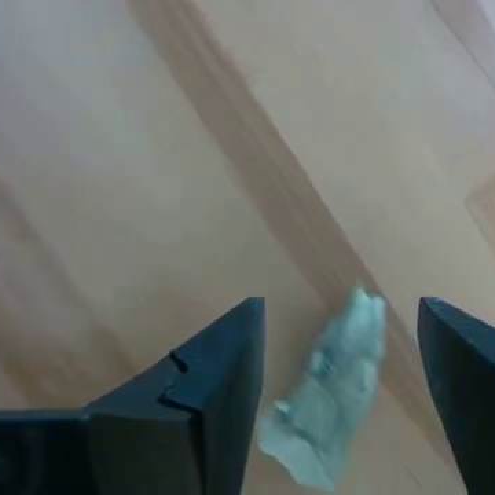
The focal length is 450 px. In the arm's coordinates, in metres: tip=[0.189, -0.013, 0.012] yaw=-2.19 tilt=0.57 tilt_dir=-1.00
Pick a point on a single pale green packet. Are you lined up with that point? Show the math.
Single pale green packet: pixel (329, 389)
Going straight down, the gripper lands at: (322, 322)
Error right in the picture ≈ 0.000 m
Error up in the picture ≈ -0.019 m
Picture right, in the arm's axes = (cos(yaw), sin(yaw)) = (cos(-2.19), sin(-2.19)) = (-0.580, -0.814)
Picture up, in the arm's axes = (-sin(yaw), cos(yaw)) = (0.814, -0.580)
Move = error right × picture right + error up × picture up = 0.000 × (-0.580, -0.814) + (-0.019) × (0.814, -0.580) = (-0.015, 0.011) m
New position = tip + move = (0.189, -0.013) + (-0.015, 0.011) = (0.174, -0.002) m
Length of the move = √((-0.015)² + 0.011²) = 0.019 m
Lined up (within 0.02 m)? 0.019 < 0.02, so yes
